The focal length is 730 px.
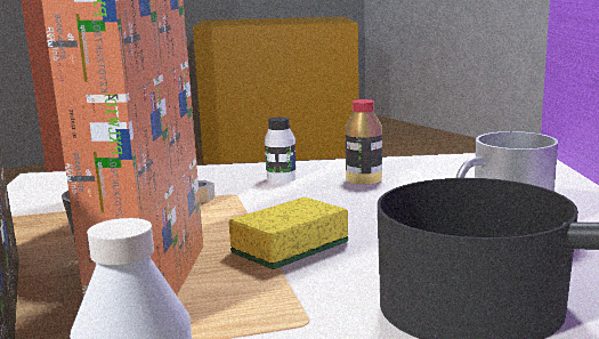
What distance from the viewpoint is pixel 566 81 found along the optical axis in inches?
42.56

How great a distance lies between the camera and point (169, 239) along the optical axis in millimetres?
663

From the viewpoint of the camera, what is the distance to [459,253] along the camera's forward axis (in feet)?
1.79

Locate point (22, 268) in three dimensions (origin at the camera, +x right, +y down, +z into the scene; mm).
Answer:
(-286, 103, 767)

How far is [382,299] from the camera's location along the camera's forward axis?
62.8 cm

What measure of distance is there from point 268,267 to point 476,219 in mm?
214

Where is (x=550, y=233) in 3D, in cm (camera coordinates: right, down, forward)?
(19.3, 4.9, 54.8)

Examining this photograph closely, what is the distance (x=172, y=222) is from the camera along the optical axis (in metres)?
0.68

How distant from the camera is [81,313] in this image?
0.36m

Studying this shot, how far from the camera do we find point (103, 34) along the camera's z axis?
539 millimetres

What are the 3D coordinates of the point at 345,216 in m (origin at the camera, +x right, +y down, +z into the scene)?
(0.050, 0.051, 0.794)

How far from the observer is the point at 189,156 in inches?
29.59

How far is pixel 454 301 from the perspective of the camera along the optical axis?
22.02 inches

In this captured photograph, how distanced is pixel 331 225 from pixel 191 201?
0.494ft

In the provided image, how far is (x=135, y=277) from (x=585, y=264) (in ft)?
1.72
